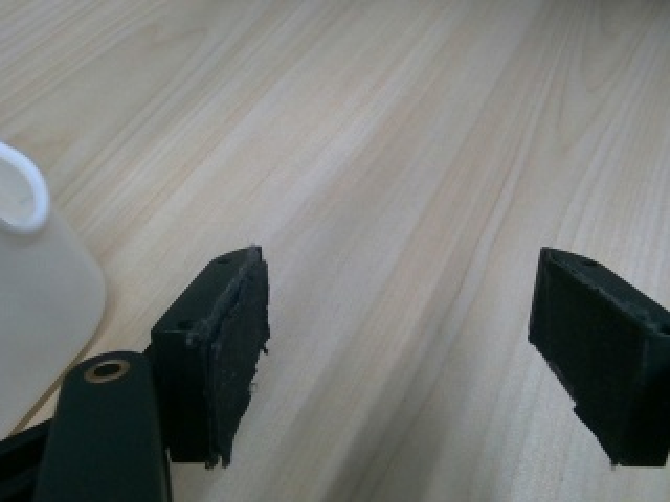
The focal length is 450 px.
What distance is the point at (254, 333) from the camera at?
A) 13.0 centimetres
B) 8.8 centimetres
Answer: B)
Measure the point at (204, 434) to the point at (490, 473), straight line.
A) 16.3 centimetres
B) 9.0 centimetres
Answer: B)
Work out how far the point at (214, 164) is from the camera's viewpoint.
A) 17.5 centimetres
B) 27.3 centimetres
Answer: A)
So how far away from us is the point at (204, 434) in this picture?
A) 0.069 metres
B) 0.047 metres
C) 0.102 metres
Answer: A)
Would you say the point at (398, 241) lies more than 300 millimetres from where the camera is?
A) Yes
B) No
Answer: B)
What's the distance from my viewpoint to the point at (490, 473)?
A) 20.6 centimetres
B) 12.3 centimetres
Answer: B)
